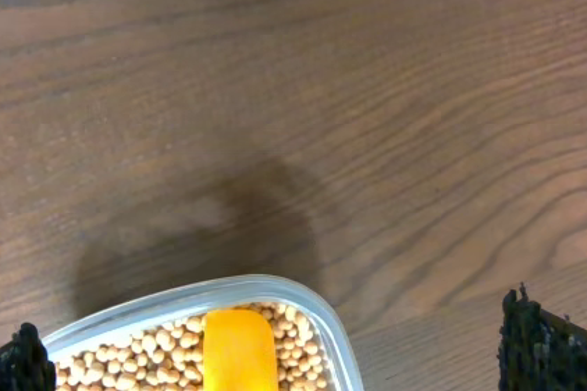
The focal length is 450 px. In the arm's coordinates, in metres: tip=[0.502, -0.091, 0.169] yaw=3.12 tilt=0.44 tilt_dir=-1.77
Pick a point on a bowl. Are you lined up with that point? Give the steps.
Bowl: pixel (187, 301)
Where the gripper would land: (238, 271)
Gap right in the picture: about -0.023 m
Gap up in the picture: about -0.012 m
Picture right, in the arm's axes = (cos(yaw), sin(yaw)) = (cos(3.12), sin(3.12)) = (-1.000, 0.022)
Picture up, in the arm's axes = (-sin(yaw), cos(yaw)) = (-0.022, -1.000)
Move = gap right * picture right + gap up * picture up = -0.023 * (-1.000, 0.022) + (-0.012) * (-0.022, -1.000) = (0.023, 0.011) m
Target = tip + move = (0.502, -0.091) + (0.023, 0.011) = (0.525, -0.080) m
Length of the move = sqrt(0.023^2 + 0.011^2) = 0.025 m
Lined up (within 0.02 m)? 0.025 >= 0.02, so no
